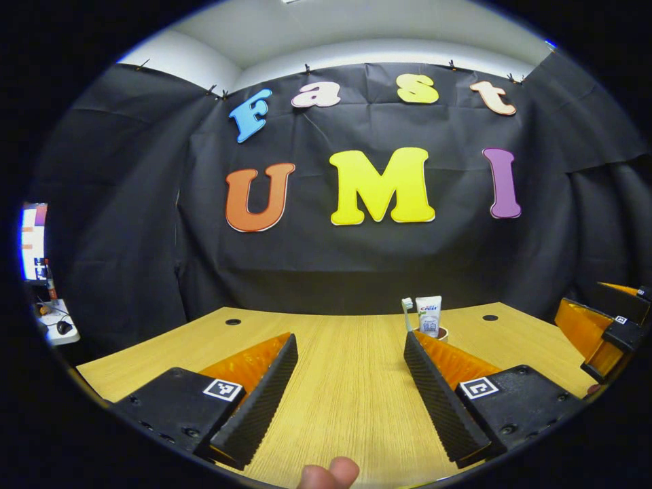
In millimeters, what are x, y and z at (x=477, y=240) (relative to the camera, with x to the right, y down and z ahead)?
(526, -19, 628)

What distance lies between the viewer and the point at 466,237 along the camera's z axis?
2.086ft

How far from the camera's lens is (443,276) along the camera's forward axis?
0.66 metres

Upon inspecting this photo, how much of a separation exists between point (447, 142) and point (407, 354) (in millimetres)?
838

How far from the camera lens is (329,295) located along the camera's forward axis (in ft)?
2.40

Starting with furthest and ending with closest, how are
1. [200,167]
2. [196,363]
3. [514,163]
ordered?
[200,167] → [514,163] → [196,363]

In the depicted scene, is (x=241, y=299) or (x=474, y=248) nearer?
(x=474, y=248)

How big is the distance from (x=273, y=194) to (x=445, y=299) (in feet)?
2.51

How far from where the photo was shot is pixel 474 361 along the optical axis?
0.08 m

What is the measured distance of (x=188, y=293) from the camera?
866 mm

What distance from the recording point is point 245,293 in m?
0.79

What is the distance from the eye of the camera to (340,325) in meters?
0.63

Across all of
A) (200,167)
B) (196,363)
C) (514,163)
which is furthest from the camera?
(200,167)

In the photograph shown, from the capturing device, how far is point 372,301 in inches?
27.75

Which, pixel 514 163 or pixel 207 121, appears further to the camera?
pixel 207 121

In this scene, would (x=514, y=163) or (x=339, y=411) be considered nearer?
(x=339, y=411)

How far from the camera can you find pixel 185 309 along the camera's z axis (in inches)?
34.42

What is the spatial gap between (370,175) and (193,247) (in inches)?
32.11

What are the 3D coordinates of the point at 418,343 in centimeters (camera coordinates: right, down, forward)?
(6.0, 7.6, 12.2)

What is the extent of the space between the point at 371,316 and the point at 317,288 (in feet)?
0.71

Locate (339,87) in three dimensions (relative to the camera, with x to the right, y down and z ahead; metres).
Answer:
(0.028, -0.810, 0.738)

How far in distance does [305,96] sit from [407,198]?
2.292 feet

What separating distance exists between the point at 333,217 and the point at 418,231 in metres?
0.29
